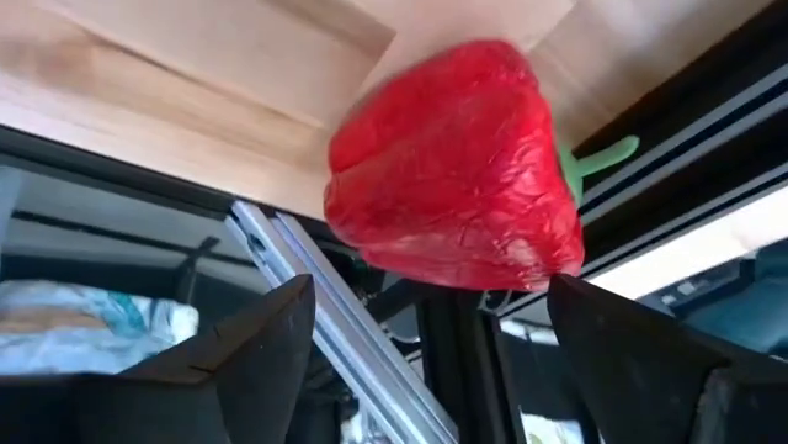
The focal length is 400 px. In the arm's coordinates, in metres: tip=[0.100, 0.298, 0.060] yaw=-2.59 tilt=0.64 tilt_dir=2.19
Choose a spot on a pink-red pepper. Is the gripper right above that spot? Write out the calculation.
Pink-red pepper: pixel (451, 167)
Going straight down, the gripper lands at: (436, 254)
Error right in the picture ≈ 0.003 m
Error up in the picture ≈ 0.023 m
Picture right, in the arm's axes = (cos(yaw), sin(yaw)) = (cos(-2.59), sin(-2.59)) = (-0.852, -0.524)
Picture up, in the arm's axes = (-sin(yaw), cos(yaw)) = (0.524, -0.852)
Move = error right * picture right + error up * picture up = 0.003 * (-0.852, -0.524) + 0.023 * (0.524, -0.852) = (0.009, -0.021) m
Target = tip + move = (0.100, 0.298) + (0.009, -0.021) = (0.109, 0.277) m
Length of the move = sqrt(0.009^2 + (-0.021)^2) = 0.023 m
Lined up (within 0.02 m)? 0.023 >= 0.02, so no
